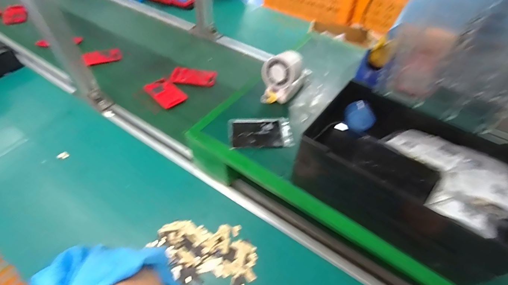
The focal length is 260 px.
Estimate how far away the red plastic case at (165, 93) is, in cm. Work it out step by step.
Edges: (143, 87), (187, 97)
Physical size: about 12.2 cm
Size in pixels = sqrt((187 - 143)^2 + (97 - 87)^2) = 45 px
Distance = focal length * physical size / size in pixels = 260 * 12.2 / 45 = 70.5 cm
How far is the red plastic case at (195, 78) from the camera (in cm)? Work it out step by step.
Edges: (170, 74), (215, 80)
Physical size: about 13.3 cm
Size in pixels = sqrt((215 - 170)^2 + (80 - 74)^2) = 45 px
Distance = focal length * physical size / size in pixels = 260 * 13.3 / 45 = 76.8 cm
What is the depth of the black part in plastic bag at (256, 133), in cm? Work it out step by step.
Edges: (228, 134), (292, 132)
Physical size: about 11.8 cm
Size in pixels = sqrt((292 - 228)^2 + (134 - 132)^2) = 64 px
Distance = focal length * physical size / size in pixels = 260 * 11.8 / 64 = 47.9 cm
